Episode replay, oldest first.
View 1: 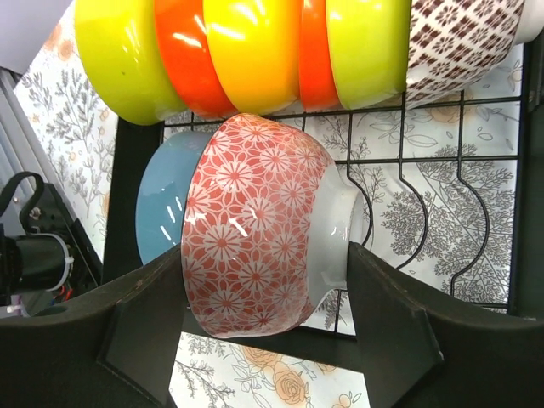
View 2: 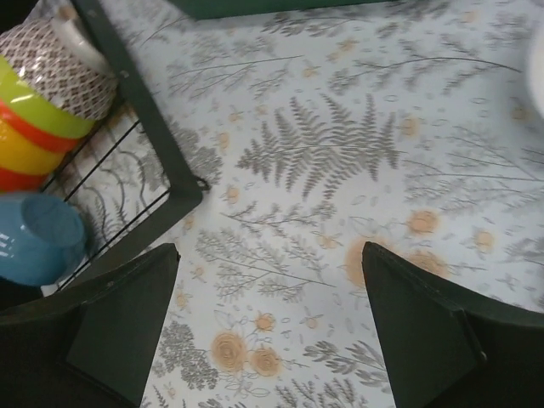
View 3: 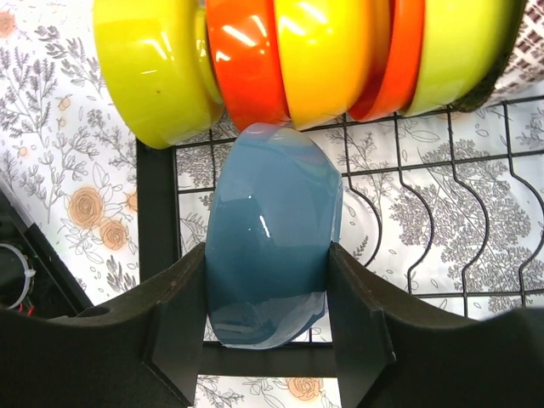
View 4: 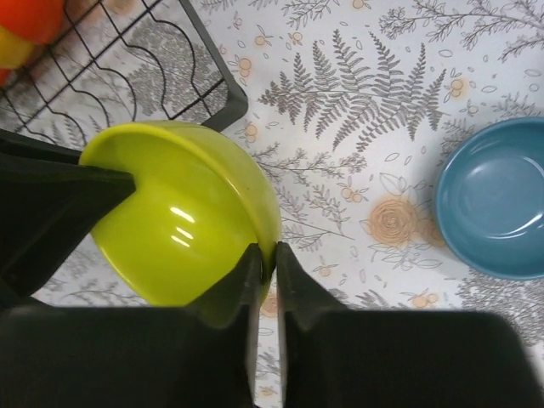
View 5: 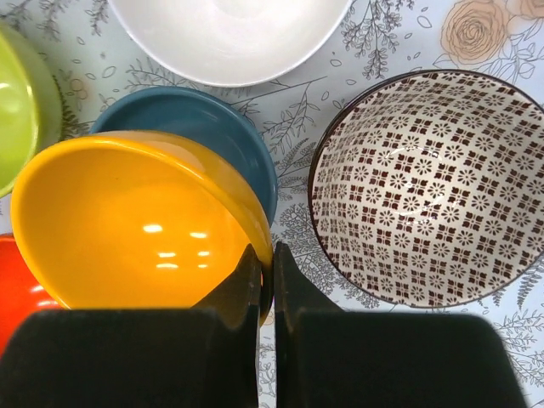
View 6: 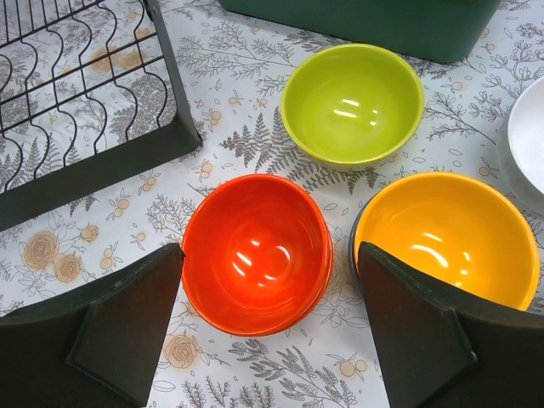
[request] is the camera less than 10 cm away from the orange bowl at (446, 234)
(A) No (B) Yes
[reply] A
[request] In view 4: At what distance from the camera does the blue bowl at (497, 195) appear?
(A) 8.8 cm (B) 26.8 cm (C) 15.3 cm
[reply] B
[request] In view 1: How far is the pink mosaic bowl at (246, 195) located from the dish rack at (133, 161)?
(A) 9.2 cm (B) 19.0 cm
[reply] B
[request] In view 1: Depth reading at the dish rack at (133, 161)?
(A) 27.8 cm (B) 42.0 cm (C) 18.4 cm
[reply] A
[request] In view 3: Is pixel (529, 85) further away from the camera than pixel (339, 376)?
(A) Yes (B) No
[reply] A
